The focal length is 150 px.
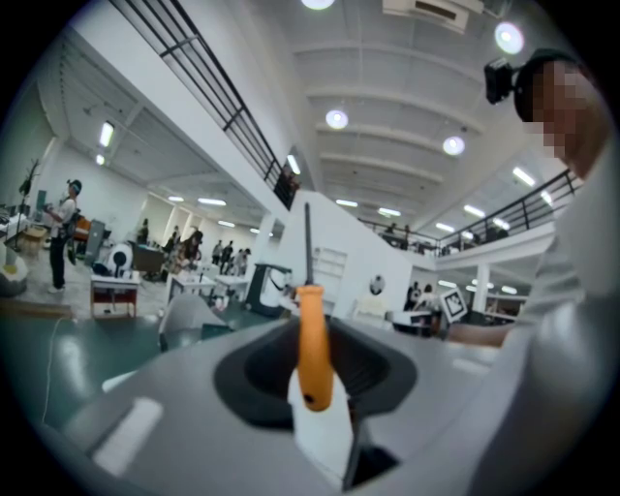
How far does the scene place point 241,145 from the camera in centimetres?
227.0

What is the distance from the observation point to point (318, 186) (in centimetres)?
660.1

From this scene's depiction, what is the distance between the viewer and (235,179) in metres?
2.231

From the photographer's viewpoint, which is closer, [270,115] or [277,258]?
[270,115]

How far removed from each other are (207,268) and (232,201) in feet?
8.166

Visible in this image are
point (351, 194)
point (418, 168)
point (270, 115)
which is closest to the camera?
point (270, 115)

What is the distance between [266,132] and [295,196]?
7.037ft

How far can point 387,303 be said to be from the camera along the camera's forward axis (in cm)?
350.2

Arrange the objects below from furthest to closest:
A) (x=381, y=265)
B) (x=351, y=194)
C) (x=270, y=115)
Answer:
(x=351, y=194) > (x=381, y=265) > (x=270, y=115)

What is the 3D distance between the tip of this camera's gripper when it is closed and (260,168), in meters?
3.619

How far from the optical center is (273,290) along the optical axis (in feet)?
9.430

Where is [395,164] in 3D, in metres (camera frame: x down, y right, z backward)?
(-3.502, 3.449, -5.043)

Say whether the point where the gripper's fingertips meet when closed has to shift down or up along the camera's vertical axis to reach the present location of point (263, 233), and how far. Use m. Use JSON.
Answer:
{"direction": "up", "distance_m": 0.433}

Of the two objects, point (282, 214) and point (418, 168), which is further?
point (418, 168)

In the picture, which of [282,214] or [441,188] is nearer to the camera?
[282,214]

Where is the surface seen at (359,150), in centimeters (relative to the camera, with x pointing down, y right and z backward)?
(-394.2, 191.6, -504.5)

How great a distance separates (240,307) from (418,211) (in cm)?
925.1

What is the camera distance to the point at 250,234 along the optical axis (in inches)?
230.86

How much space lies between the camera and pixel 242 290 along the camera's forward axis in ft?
11.080

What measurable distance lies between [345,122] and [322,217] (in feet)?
8.669

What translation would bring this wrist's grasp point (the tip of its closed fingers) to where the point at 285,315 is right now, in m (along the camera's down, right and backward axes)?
(1.473, -0.619, -3.052)

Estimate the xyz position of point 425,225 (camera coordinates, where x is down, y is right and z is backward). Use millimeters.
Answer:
(-1230, 5862, -6376)

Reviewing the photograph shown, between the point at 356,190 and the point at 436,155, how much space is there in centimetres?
415.4

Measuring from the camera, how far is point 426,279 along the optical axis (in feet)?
17.581

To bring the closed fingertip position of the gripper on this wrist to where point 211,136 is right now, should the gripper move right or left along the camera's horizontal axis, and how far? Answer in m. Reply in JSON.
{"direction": "left", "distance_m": 1.404}

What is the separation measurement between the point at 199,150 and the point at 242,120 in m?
1.090

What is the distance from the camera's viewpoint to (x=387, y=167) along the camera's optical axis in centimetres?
512.3
